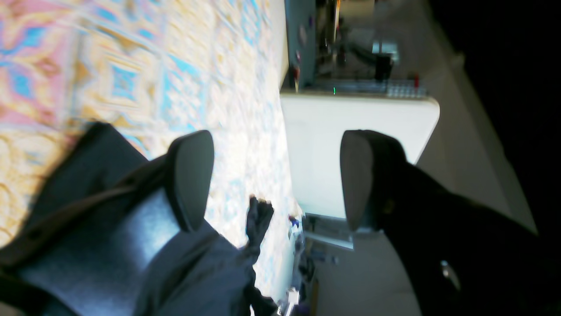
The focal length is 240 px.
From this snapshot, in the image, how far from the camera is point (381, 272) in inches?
63.53

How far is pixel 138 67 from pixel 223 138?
7.69 inches

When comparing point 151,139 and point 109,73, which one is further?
point 151,139

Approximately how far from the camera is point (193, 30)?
297mm

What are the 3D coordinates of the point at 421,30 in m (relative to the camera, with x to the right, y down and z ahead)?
(1.461, -1.395, 2.515)

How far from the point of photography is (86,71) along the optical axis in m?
0.180

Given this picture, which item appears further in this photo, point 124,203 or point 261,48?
point 261,48

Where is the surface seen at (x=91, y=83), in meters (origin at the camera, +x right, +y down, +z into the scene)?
(-0.151, -0.061, 0.185)

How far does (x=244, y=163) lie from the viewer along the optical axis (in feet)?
1.683

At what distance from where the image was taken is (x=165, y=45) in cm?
25.5

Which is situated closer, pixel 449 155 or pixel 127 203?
pixel 127 203

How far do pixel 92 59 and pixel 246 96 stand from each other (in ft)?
1.032

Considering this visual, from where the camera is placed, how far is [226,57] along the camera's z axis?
1.266 ft

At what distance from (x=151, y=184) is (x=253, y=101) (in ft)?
1.559

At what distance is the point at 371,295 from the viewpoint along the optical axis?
1.563 meters

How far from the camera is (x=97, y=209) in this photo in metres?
0.058

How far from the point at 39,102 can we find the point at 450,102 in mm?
2589
